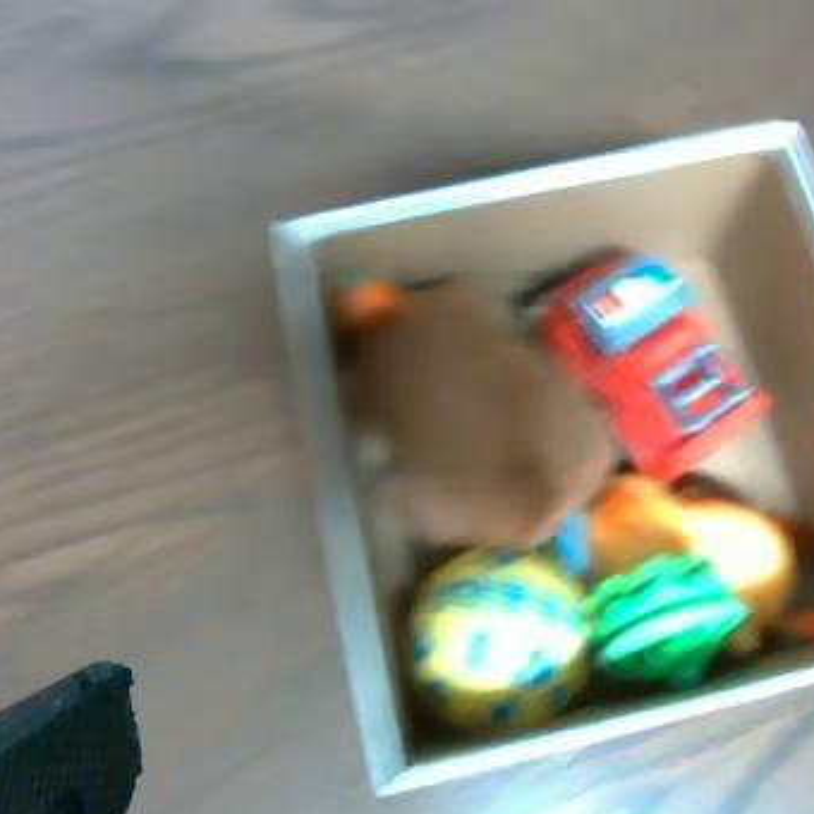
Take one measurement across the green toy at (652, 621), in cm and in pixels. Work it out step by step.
Real size ≈ 5.3 cm
Endpoints: (592, 621), (748, 621)
Size in pixels = 748 − 592 = 156 px
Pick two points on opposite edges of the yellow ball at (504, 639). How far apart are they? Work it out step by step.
Real size ≈ 5.8 cm
Endpoints: (412, 639), (587, 639)
Size in pixels = 587 − 412 = 175 px
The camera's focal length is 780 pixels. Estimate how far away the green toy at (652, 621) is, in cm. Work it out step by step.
Distance from the camera = focal length × real size / size in pixels = 780 × 5.3 / 156 = 26.5 cm
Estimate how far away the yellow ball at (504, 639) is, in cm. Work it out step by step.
Distance from the camera = focal length × real size / size in pixels = 780 × 5.8 / 175 = 25.9 cm
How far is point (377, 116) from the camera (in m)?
0.40
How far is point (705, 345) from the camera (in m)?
0.29
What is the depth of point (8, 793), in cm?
7.2
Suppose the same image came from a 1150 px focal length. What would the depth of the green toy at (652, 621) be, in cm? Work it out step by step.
Distance from the camera = focal length × real size / size in pixels = 1150 × 5.3 / 156 = 39.1 cm
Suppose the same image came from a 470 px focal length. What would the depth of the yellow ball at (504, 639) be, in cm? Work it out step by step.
Distance from the camera = focal length × real size / size in pixels = 470 × 5.8 / 175 = 15.6 cm
